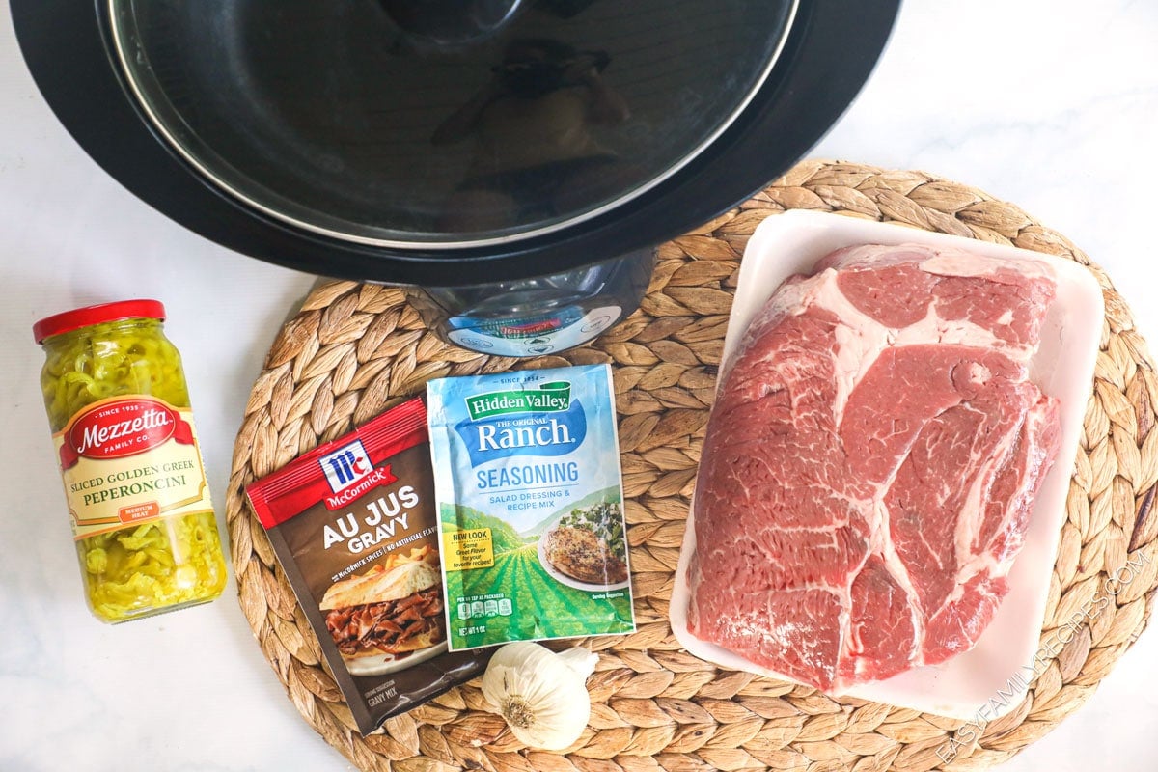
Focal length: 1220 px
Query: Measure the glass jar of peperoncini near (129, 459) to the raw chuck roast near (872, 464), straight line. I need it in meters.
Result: around 0.368 meters
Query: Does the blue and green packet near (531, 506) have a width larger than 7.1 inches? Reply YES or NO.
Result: NO
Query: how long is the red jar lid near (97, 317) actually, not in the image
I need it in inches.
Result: around 2.6 inches
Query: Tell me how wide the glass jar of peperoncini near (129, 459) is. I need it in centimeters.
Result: around 6.9 centimeters
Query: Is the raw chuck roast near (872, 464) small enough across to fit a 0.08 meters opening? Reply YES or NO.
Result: NO
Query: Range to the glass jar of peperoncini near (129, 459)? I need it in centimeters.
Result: around 61.1 centimeters
